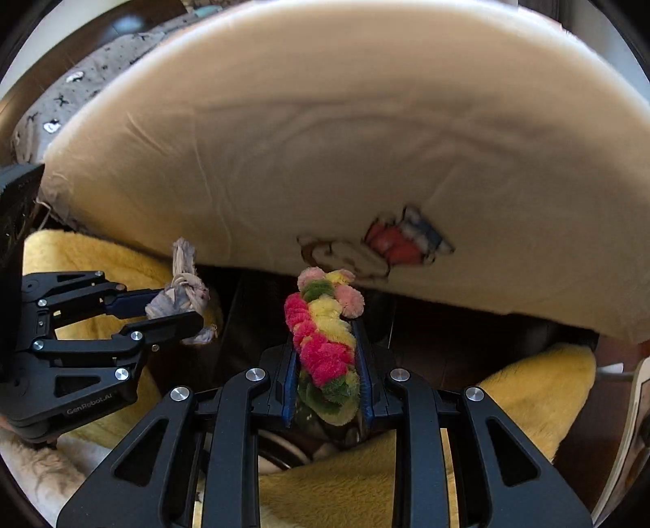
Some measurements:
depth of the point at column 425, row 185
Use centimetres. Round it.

11 centimetres

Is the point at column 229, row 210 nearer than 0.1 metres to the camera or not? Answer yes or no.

no

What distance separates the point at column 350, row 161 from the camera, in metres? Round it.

0.11 metres

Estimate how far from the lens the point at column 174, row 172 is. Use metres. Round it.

0.14 metres

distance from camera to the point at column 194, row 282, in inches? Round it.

6 inches

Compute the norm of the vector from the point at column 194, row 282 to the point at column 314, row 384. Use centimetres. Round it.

11 centimetres

